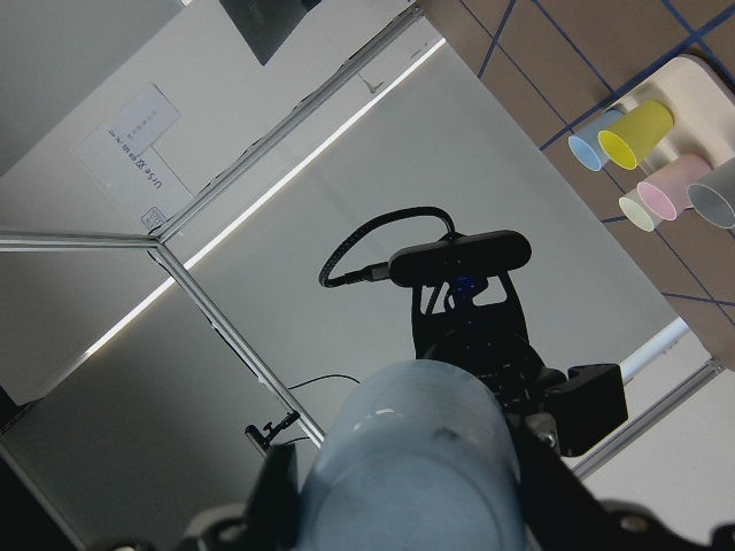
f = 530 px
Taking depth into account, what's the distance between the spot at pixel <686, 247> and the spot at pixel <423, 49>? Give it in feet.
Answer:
5.7ft
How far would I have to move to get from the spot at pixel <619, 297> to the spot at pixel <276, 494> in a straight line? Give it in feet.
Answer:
8.6ft
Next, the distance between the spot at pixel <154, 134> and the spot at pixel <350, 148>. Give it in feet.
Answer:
3.1ft
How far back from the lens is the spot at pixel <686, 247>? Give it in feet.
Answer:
3.4ft
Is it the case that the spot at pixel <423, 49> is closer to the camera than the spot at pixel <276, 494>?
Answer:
no
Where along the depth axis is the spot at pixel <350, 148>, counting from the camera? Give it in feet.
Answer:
8.2ft
